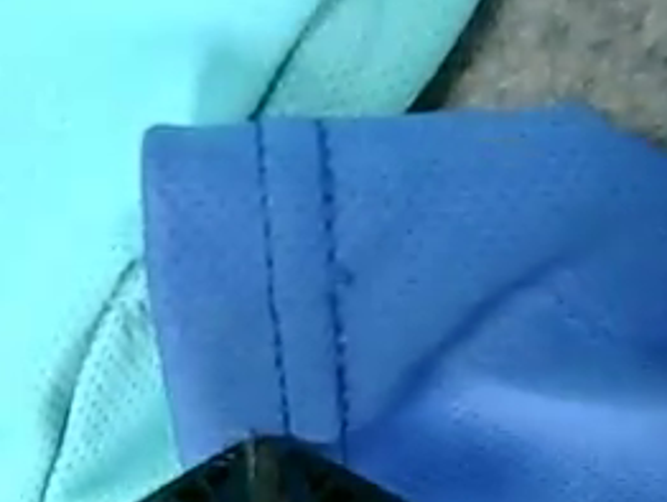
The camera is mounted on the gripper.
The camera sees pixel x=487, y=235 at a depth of 11.3 cm.
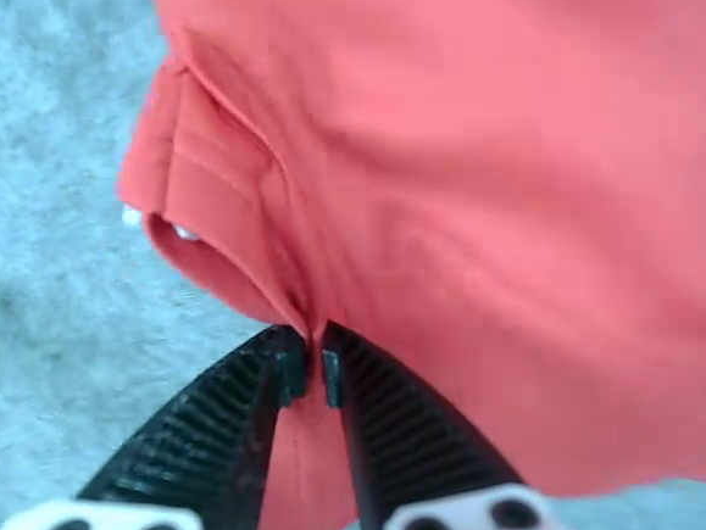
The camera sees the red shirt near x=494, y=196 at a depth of 13.9 cm.
